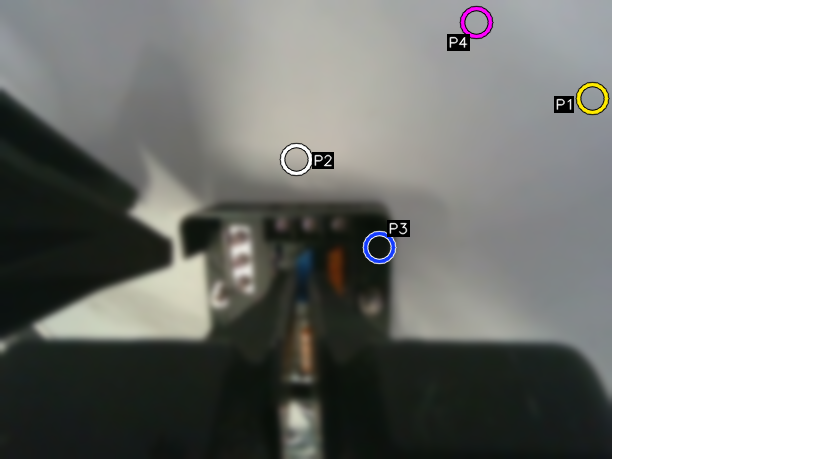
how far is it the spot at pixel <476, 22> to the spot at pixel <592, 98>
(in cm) They're about 5.4 cm apart.
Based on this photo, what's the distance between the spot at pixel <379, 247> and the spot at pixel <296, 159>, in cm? That's roughly 5.7 cm.
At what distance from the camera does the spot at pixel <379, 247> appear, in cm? About 14.4 cm.
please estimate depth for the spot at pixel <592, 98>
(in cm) Looks like 14.5 cm.
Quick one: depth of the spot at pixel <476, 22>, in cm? It's 14.6 cm away.
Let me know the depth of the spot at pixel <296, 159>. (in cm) Depth: 17.0 cm.
